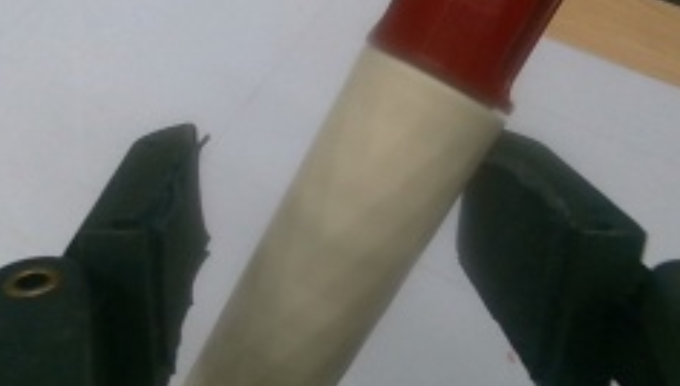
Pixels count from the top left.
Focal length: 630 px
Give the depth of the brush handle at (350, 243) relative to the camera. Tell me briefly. From where the picture was taken, the brush handle at (350, 243) is about 8.9 centimetres away.
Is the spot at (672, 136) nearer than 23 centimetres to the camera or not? no
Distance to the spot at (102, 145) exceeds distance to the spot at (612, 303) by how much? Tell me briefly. In this image, the spot at (102, 145) is behind the spot at (612, 303) by roughly 16.6 centimetres.
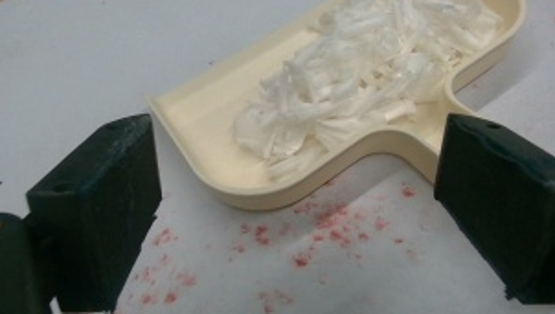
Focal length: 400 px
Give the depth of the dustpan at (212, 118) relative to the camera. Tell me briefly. From where the picture was taken, the dustpan at (212, 118) is about 20.3 centimetres away.
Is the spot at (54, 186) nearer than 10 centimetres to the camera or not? yes
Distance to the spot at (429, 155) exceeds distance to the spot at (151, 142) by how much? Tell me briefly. In this image, the spot at (429, 155) is behind the spot at (151, 142) by roughly 4.8 centimetres.
